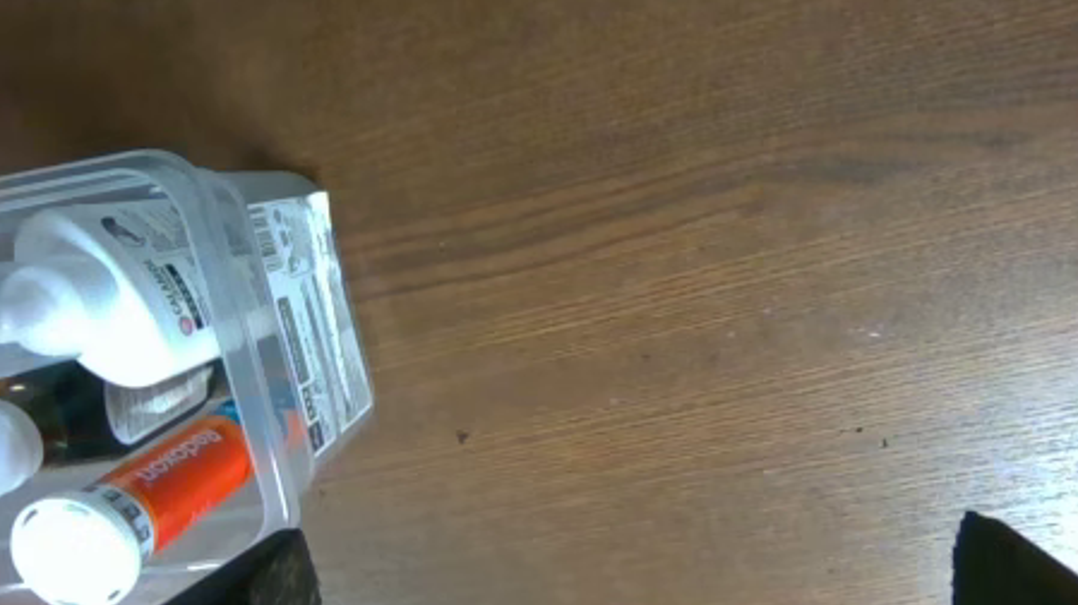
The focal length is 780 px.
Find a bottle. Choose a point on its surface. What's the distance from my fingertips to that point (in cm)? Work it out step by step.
Where the fingertips would meet: pixel (601, 574), depth ≈ 9.5 cm
Bottle: pixel (90, 301), depth ≈ 22.3 cm
Forward = object depth - fingertip depth = 22.3 - 9.5 = 12.8 cm
Right of the fingertips ≈ -14.8 cm
Down from the fingertips ≈ -3.1 cm
Distance = √(forward² + right² + down²) = √(12.8² + (-14.8)² + (-3.1)²) = 19.8 cm
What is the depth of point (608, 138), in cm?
30.5
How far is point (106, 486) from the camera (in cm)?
20.6
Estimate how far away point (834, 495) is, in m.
0.320
